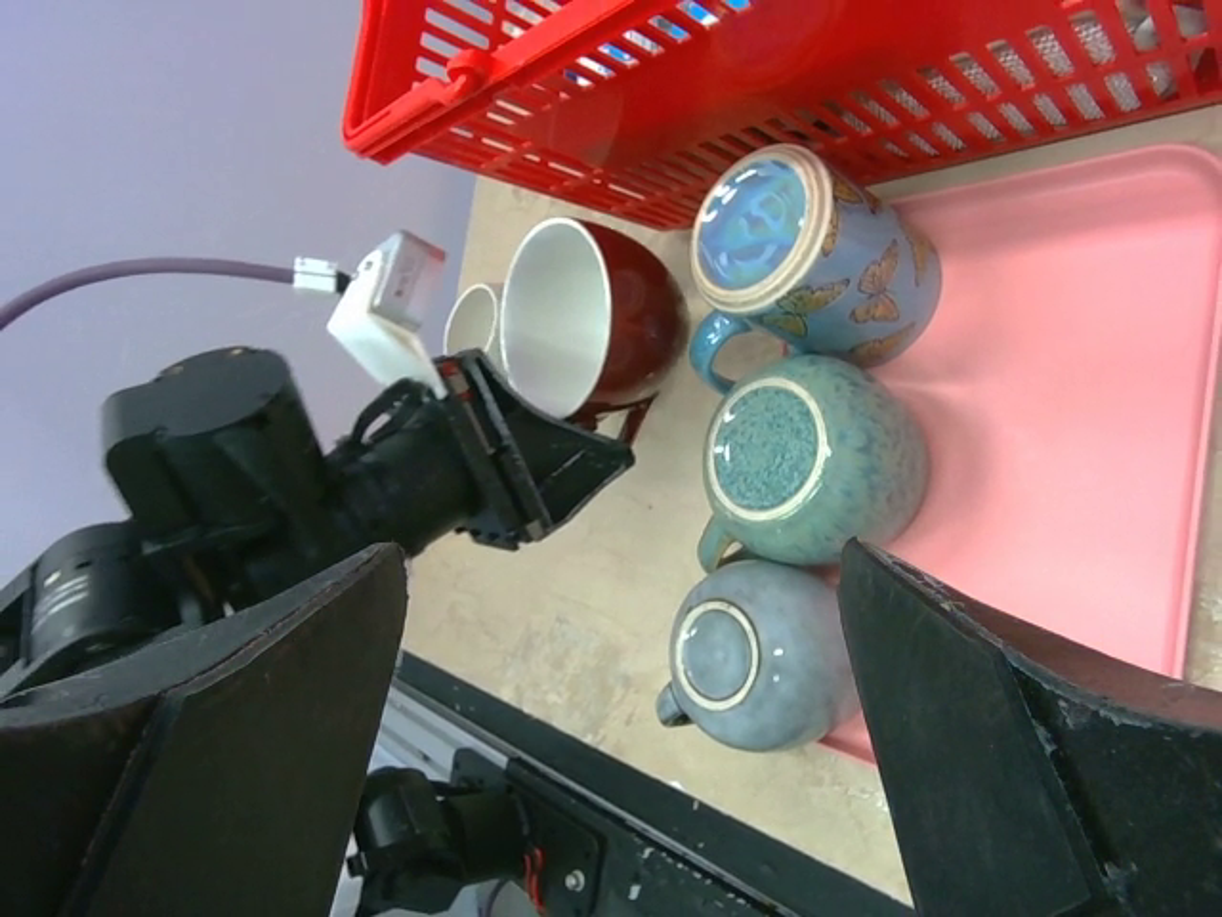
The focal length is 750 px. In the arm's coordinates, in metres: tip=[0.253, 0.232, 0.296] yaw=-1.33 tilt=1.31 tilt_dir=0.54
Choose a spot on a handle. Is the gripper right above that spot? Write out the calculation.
Handle: at (718, 325)
Where the gripper would land: (1098, 637)
Offset right in the image ≈ -0.115 m
Offset up in the image ≈ 0.157 m
Image right, in the arm's axes = (cos(yaw), sin(yaw)) = (cos(-1.33), sin(-1.33)) = (0.238, -0.971)
Image up, in the arm's axes = (-sin(yaw), cos(yaw)) = (0.971, 0.238)
Move = offset right · image right + offset up · image up = -0.115 · (0.238, -0.971) + 0.157 · (0.971, 0.238) = (0.125, 0.149) m
New position = tip + move = (0.253, 0.232) + (0.125, 0.149) = (0.378, 0.381) m
Length of the move = √(0.125² + 0.149²) = 0.194 m
Lined up (within 0.02 m)? 0.194 ≥ 0.02, so no
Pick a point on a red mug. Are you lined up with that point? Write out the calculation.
Red mug: at (596, 268)
Where the gripper would land: (1098, 637)
Offset right in the image ≈ -0.174 m
Offset up in the image ≈ 0.205 m
Image right, in the arm's axes = (cos(yaw), sin(yaw)) = (cos(-1.33), sin(-1.33)) = (0.238, -0.971)
Image up, in the arm's axes = (-sin(yaw), cos(yaw)) = (0.971, 0.238)
Move = offset right · image right + offset up · image up = -0.174 · (0.238, -0.971) + 0.205 · (0.971, 0.238) = (0.158, 0.218) m
New position = tip + move = (0.253, 0.232) + (0.158, 0.218) = (0.411, 0.450) m
Length of the move = √(0.158² + 0.218²) = 0.269 m
Lined up (within 0.02 m)? 0.269 ≥ 0.02, so no
